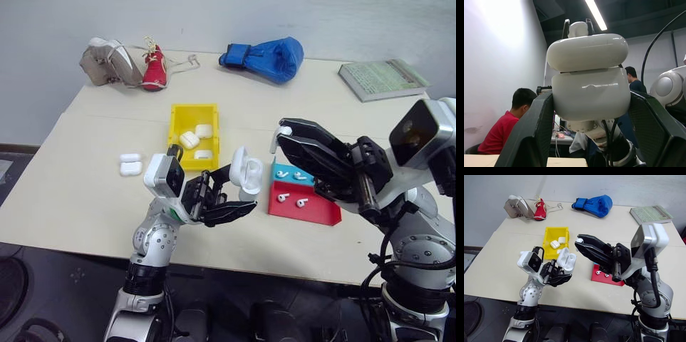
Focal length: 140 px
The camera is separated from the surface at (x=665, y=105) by 264 mm.
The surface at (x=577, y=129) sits 230 mm from the camera.
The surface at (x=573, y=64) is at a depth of 88 mm.
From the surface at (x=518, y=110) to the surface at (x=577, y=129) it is 919 mm.
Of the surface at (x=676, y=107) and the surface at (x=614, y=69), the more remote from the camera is the surface at (x=676, y=107).
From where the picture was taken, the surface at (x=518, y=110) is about 1036 mm away.
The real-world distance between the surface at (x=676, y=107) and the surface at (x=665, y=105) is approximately 18 mm.
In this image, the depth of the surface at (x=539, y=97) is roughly 89 mm.
